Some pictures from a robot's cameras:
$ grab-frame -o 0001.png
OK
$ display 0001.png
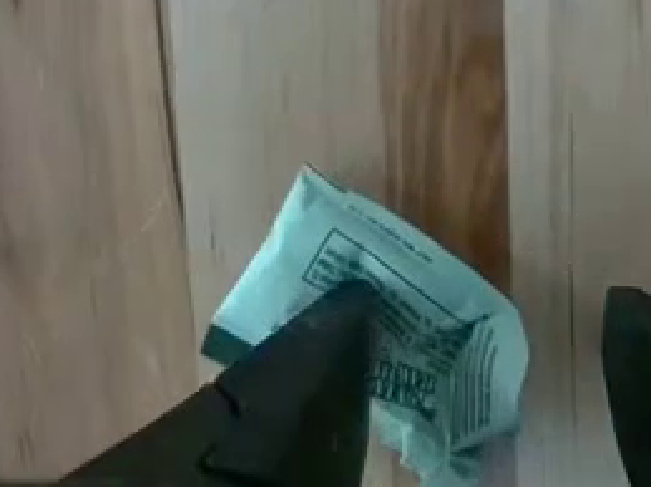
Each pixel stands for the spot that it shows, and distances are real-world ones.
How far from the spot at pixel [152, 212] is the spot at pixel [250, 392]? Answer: 0.049 m.
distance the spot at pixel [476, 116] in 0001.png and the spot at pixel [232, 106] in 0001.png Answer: 0.034 m.
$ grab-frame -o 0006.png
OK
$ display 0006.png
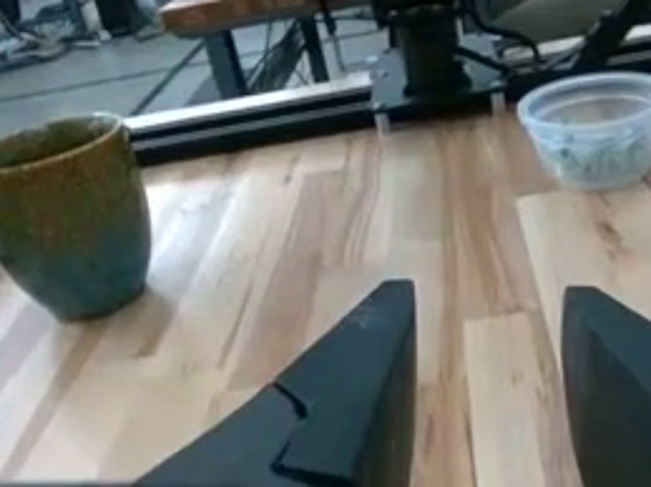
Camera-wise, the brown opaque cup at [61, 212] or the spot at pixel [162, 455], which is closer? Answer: The spot at pixel [162, 455].
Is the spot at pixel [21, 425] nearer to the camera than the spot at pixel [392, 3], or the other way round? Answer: The spot at pixel [21, 425].
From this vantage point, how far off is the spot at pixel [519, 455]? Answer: 0.349 m.
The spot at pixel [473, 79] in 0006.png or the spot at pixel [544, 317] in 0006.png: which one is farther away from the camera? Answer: The spot at pixel [473, 79] in 0006.png.
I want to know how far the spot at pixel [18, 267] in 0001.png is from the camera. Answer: 0.124 m.
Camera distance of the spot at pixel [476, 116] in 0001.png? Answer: 0.109 m.
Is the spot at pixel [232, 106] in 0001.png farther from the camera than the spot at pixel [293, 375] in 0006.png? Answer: Yes.
